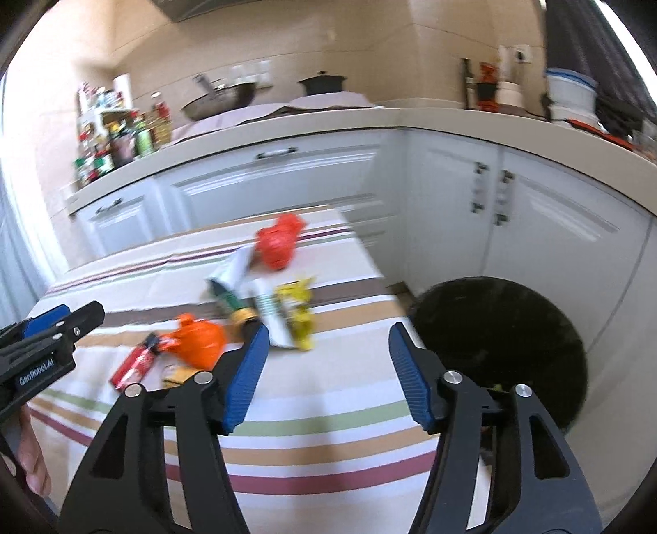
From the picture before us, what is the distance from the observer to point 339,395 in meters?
0.158

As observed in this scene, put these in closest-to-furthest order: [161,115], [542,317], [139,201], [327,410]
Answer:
1. [327,410]
2. [542,317]
3. [139,201]
4. [161,115]

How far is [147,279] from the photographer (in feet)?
1.036

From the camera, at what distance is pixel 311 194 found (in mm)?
778

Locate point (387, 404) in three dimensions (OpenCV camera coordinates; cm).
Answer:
(3.8, 9.2, 14.7)

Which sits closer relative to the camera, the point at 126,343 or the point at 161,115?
the point at 126,343

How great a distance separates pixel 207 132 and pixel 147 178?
0.781ft

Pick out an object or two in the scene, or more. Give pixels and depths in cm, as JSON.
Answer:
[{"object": "black bin", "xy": [505, 337], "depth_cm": 33.3}, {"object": "red packet", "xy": [134, 364], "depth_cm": 16.1}, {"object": "cabinets", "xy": [513, 214], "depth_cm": 40.9}]

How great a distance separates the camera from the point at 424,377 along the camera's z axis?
7.8cm

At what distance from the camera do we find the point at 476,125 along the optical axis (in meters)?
0.410

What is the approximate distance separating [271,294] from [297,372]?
0.092 m

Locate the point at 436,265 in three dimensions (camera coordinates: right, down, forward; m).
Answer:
(0.342, 0.002, 0.766)

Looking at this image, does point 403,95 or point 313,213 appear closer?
point 313,213

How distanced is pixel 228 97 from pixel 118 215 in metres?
0.557

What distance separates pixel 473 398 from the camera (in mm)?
63

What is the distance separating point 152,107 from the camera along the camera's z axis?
73.7 cm

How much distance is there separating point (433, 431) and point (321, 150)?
2.492 ft

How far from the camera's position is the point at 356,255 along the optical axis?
0.306 meters
